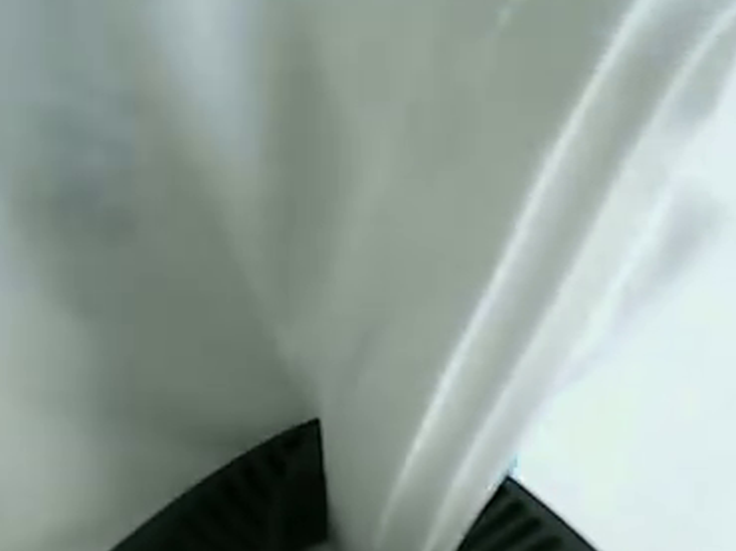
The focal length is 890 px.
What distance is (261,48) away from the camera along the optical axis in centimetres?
17.1

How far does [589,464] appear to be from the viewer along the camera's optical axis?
26.6 cm

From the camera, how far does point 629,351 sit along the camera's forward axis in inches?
10.89

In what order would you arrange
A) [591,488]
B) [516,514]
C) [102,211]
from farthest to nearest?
[591,488], [102,211], [516,514]

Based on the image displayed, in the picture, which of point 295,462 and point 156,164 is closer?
point 295,462

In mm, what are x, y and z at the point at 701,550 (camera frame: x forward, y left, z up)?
(285, -109, -90)

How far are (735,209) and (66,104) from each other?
0.224 meters

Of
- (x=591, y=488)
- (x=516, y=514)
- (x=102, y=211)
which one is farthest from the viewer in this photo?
(x=591, y=488)

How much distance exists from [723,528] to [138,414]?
0.684 ft

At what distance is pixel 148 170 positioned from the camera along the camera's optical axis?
0.174m

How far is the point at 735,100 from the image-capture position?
1.005ft

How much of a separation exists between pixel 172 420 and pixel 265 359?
0.021 m

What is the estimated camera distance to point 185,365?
17.4 cm

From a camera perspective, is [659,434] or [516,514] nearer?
[516,514]

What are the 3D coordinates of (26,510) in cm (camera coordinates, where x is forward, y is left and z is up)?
(17.2, 6.5, -4.5)

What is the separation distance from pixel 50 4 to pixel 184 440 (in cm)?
8.5

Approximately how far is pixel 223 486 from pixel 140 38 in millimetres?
93

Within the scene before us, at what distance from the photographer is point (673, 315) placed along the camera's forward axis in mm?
287

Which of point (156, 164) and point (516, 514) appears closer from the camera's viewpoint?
point (516, 514)

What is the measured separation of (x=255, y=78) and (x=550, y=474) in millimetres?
148

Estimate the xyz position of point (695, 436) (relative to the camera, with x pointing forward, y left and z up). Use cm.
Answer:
(28.8, -10.7, -5.3)

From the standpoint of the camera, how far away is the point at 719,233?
298 mm

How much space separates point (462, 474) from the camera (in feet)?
0.378
